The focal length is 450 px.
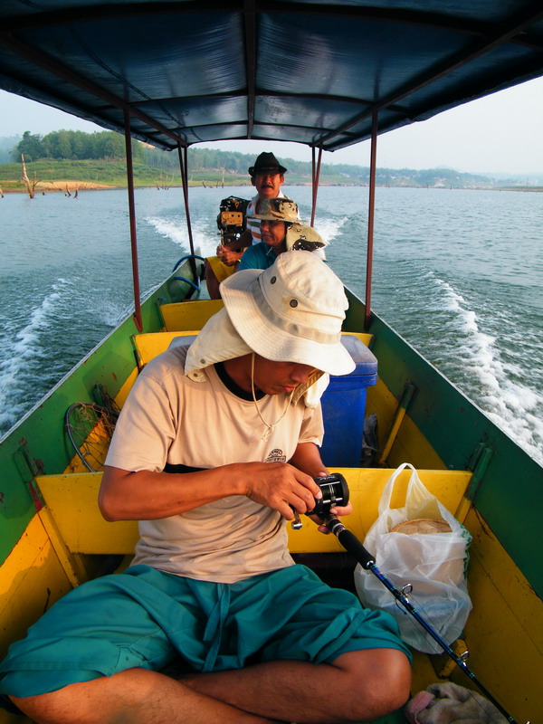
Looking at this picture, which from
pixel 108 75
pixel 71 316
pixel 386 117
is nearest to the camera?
pixel 108 75

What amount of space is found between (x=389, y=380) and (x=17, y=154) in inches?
3570

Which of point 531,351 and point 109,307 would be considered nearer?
point 531,351

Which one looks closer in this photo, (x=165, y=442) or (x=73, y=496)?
(x=165, y=442)

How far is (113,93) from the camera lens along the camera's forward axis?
3.74 m

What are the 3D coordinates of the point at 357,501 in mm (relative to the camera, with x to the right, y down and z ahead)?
(434, 702, 2256)

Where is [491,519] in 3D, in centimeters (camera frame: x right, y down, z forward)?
(103, 74, 211)

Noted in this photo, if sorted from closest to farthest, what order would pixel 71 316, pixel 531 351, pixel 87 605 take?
pixel 87 605, pixel 531 351, pixel 71 316

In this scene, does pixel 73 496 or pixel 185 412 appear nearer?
pixel 185 412

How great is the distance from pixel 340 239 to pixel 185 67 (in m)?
16.8

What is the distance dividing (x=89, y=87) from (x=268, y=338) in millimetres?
2920

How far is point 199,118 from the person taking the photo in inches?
207

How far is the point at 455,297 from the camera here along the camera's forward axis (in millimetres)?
11508

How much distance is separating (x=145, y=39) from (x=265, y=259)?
1.67 m

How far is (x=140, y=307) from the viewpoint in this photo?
4555 millimetres

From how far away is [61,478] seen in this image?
2.06 metres

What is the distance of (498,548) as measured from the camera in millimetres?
2041

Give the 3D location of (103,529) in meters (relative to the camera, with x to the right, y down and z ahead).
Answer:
(-0.80, 0.80, 2.13)

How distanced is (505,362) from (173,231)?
1713 cm

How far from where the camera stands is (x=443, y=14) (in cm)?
221

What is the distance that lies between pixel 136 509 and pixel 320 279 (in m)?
0.95

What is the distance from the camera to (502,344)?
8.80 meters

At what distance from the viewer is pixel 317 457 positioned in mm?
1986
